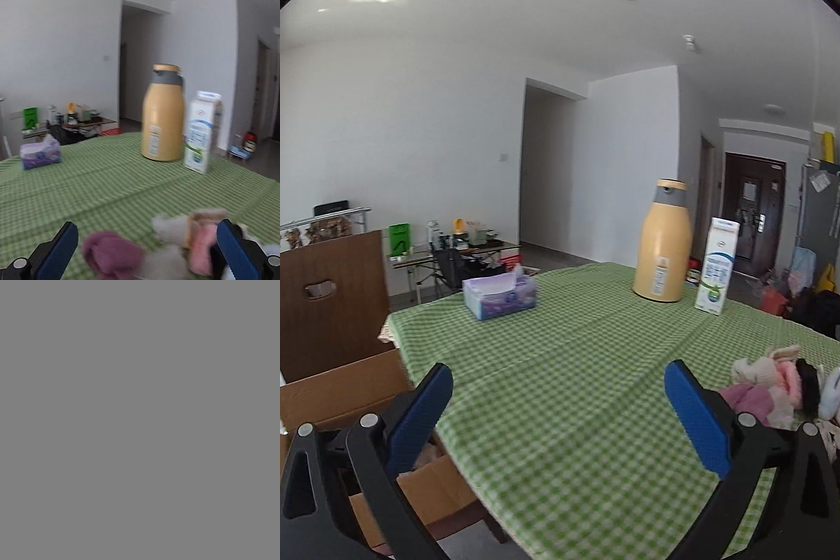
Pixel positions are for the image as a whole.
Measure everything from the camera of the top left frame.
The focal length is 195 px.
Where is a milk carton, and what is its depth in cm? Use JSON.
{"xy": [201, 132], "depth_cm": 52.6}
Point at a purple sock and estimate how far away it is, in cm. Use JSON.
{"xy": [112, 263], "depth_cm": 21.4}
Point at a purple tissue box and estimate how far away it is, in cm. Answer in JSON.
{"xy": [40, 152], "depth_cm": 54.8}
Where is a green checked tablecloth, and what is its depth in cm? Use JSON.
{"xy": [85, 193], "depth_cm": 44.6}
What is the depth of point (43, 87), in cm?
213.6
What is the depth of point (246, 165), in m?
2.561
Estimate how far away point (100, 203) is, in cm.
40.5
